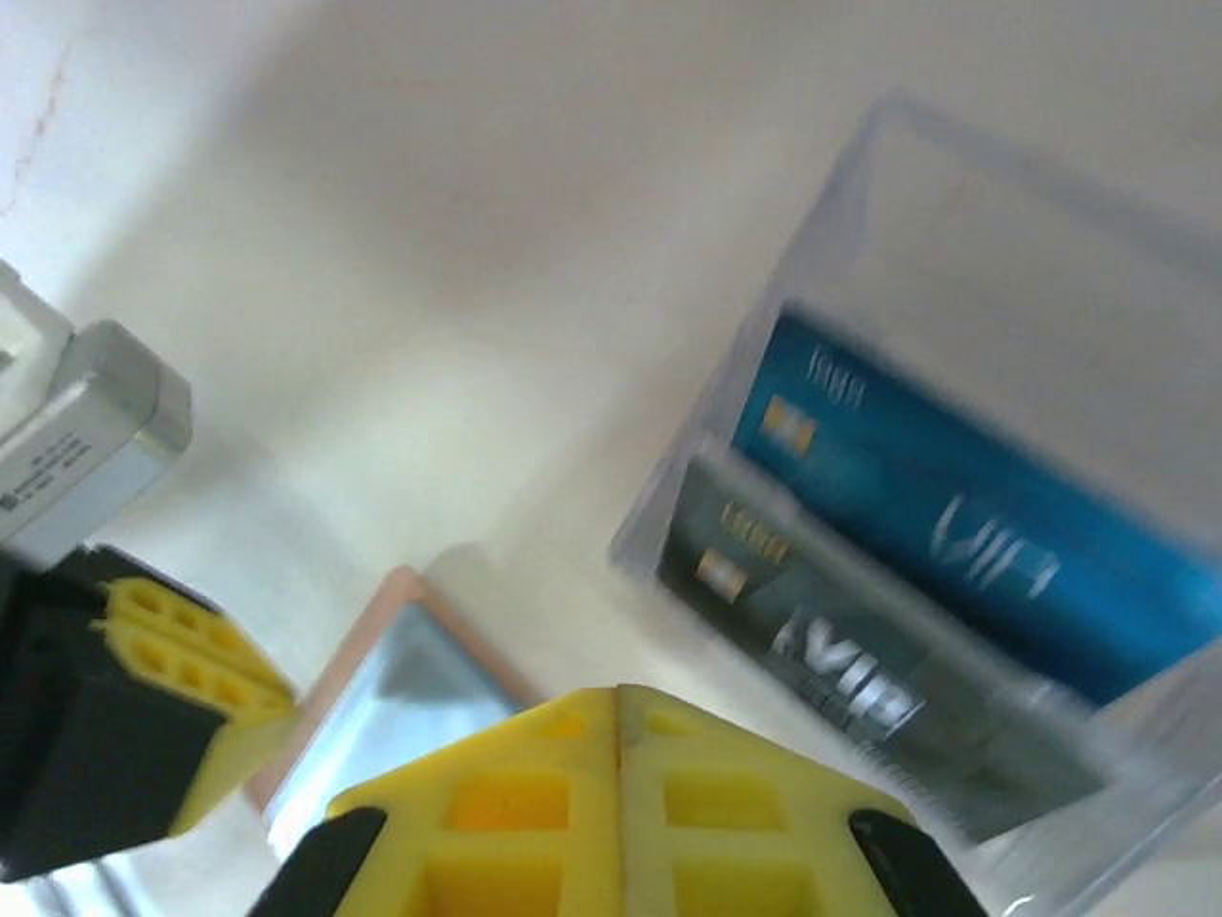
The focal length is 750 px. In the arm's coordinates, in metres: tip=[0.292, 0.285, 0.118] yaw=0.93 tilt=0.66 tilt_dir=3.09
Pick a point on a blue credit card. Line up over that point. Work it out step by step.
Blue credit card: pixel (1033, 558)
Where the gripper would land: (758, 635)
Error right in the picture ≈ 0.053 m
Error up in the picture ≈ 0.019 m
Picture right, in the arm's axes = (cos(yaw), sin(yaw)) = (cos(0.93), sin(0.93)) = (0.598, 0.802)
Picture up, in the arm's axes = (-sin(yaw), cos(yaw)) = (-0.802, 0.598)
Move = error right × picture right + error up × picture up = 0.053 × (0.598, 0.802) + 0.019 × (-0.802, 0.598) = (0.016, 0.054) m
New position = tip + move = (0.292, 0.285) + (0.016, 0.054) = (0.308, 0.339) m
Distance to move = √(0.016² + 0.054²) = 0.056 m
Lined up already (within 0.02 m)? 0.056 ≥ 0.02, so no
